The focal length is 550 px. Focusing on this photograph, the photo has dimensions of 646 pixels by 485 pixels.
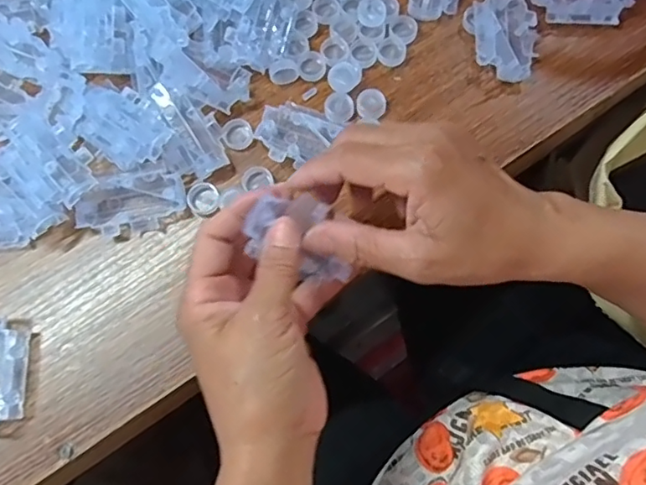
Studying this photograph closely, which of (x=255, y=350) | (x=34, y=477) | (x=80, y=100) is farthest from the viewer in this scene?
(x=80, y=100)

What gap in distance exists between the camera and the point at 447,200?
10.06 inches

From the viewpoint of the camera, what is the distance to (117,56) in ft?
1.24

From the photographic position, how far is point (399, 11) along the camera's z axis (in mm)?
394

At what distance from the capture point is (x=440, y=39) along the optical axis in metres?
0.39

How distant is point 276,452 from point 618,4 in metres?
0.37

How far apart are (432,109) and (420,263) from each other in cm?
15.3

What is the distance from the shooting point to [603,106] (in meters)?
0.40

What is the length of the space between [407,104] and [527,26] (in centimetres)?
10.4

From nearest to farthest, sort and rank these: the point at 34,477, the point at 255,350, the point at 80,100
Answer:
the point at 255,350 → the point at 34,477 → the point at 80,100

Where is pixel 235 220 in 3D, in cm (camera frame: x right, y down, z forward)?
(-4.6, -1.3, 29.5)

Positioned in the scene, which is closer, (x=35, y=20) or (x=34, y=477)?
(x=34, y=477)

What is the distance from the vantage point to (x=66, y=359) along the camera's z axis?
1.154 feet

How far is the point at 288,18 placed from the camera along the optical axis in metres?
0.39

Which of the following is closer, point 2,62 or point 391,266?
point 391,266

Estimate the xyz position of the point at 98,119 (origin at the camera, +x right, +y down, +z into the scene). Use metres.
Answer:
(-0.146, -0.081, 0.362)

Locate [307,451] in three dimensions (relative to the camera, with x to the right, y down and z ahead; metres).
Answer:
(-0.007, 0.103, 0.282)

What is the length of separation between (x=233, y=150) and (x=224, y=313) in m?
0.14

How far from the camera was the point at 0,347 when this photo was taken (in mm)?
347

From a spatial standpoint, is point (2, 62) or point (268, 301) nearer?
point (268, 301)

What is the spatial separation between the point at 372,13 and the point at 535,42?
12.0 centimetres

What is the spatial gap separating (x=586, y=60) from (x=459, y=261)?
21.9 cm

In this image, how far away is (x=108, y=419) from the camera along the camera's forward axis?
33.8cm
